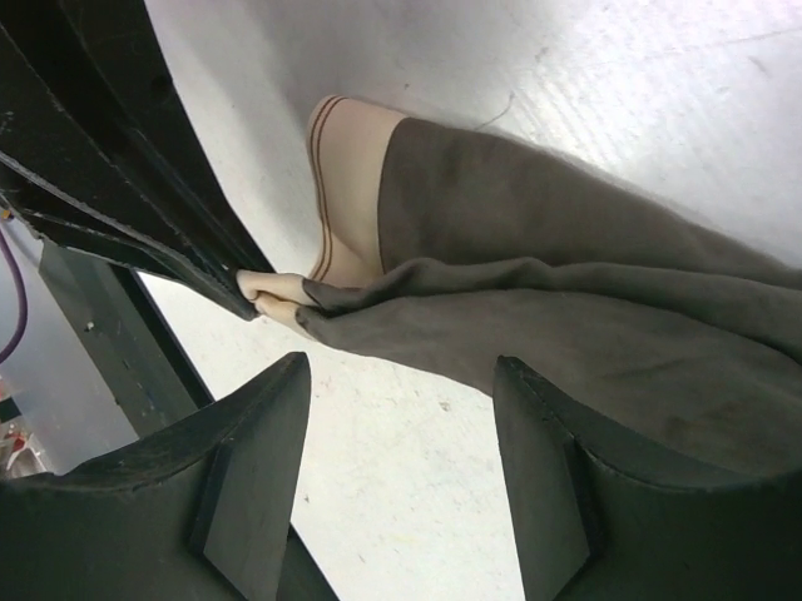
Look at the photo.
Input: Report fingertip-to-cloth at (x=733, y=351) range. Give it in metres. A rough figure will do.
Output: 0.09 m
